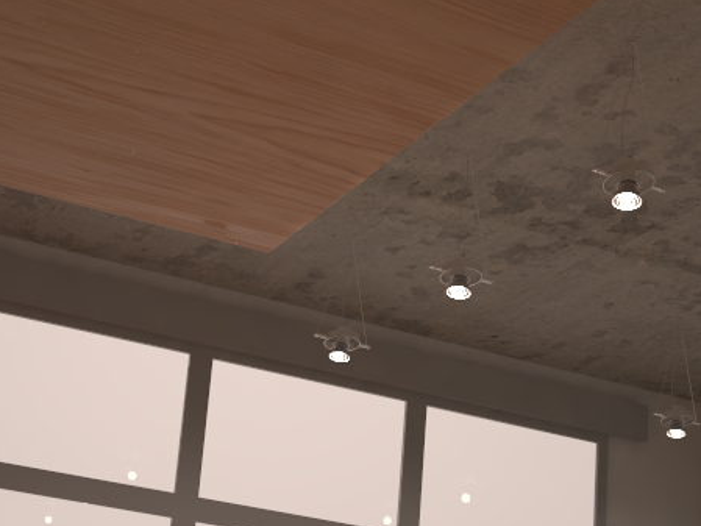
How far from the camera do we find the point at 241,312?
5.76m

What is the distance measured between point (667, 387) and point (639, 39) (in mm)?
3124

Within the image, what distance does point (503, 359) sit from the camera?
636 centimetres

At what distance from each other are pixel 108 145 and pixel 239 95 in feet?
1.23

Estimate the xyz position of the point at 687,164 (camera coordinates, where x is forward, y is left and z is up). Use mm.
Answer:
(4489, -1055, 299)

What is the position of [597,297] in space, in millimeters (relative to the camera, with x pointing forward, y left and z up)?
(5604, -980, -144)

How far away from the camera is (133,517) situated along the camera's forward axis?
17.4 ft

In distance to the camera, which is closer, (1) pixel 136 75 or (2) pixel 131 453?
(1) pixel 136 75

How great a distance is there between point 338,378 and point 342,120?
3.31 m

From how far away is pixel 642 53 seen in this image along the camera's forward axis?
390 centimetres

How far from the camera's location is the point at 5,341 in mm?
5290

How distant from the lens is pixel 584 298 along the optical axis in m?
5.63

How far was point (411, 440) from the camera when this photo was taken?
236 inches

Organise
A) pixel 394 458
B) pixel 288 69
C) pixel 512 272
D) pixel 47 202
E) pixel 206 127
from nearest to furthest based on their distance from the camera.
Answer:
pixel 288 69 < pixel 206 127 < pixel 47 202 < pixel 512 272 < pixel 394 458

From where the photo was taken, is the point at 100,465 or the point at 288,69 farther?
the point at 100,465

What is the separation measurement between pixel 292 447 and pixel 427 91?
3357 mm

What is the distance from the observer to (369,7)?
232 cm

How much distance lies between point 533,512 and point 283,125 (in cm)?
384

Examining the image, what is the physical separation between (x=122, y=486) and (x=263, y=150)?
281 centimetres

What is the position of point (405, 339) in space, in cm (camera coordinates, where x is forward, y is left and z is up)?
(615, -24, -34)

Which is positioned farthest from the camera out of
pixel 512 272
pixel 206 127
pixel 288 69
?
pixel 512 272

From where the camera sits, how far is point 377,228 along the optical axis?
16.8ft

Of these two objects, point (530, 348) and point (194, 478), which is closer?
point (194, 478)
